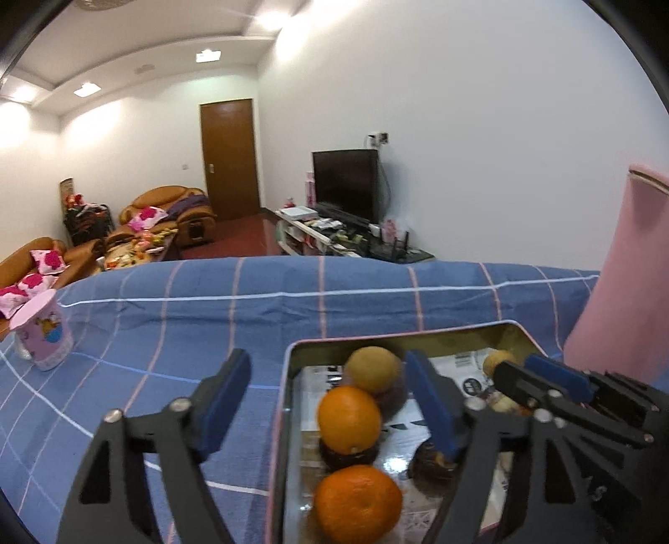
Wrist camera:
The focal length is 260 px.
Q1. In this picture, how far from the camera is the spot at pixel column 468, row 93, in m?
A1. Somewhere near 0.768 m.

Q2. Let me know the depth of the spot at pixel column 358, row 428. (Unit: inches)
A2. Close to 4.4 in.

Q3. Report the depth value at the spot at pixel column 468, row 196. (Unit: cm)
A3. Close to 99.2 cm.

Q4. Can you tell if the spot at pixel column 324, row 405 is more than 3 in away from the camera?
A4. yes

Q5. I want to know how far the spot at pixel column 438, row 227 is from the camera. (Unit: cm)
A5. About 121.4 cm from the camera.

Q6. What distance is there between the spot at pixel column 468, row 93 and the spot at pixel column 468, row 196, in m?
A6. Looks like 0.505 m.

